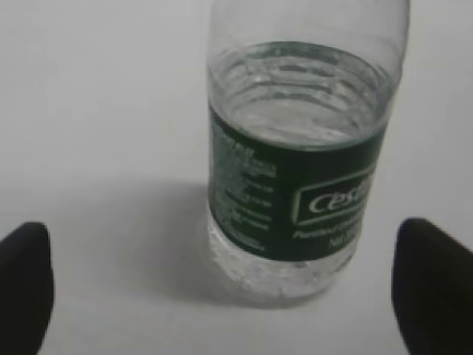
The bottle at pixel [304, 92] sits 5 cm from the gripper's fingertips.
